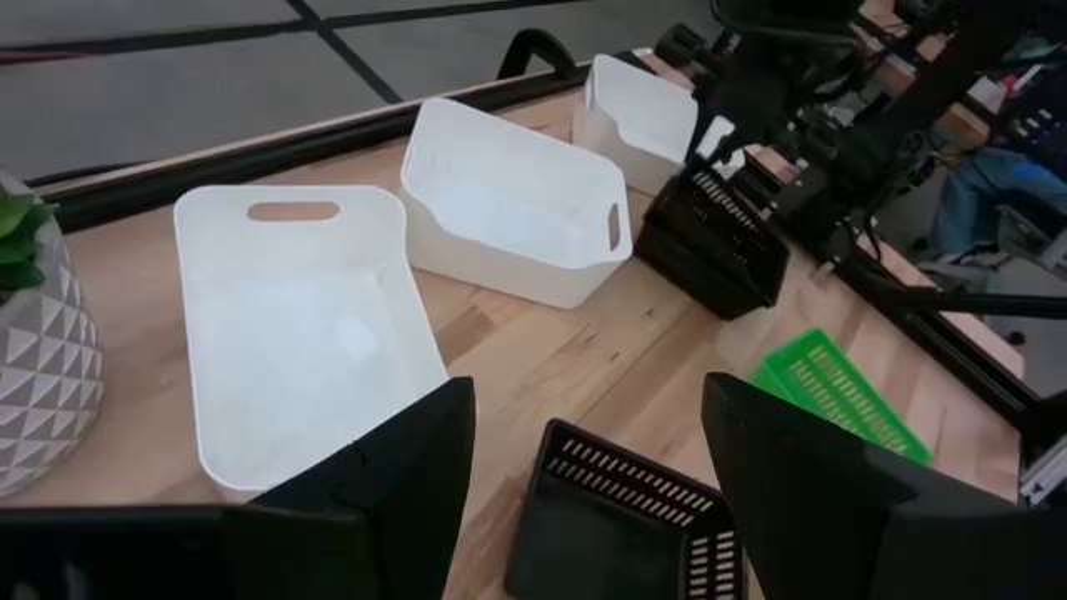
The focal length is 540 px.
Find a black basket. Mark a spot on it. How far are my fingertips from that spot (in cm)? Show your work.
Where the fingertips would meet: pixel (588, 400), depth: about 11.0 cm
Black basket: pixel (709, 244), depth: about 54.8 cm
Ahead = object depth - fingertip depth = 54.8 - 11.0 = 43.8 cm
Right of the fingertips: about 16.3 cm
Down from the fingertips: about -8.1 cm
Straight-line distance = sqrt(ahead^2 + right^2 + down^2) = sqrt(43.8^2 + 16.3^2 + (-8.1)^2) = 47.4 cm
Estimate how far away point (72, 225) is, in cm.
36.0
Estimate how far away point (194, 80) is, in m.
1.442
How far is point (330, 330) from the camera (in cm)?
39.0
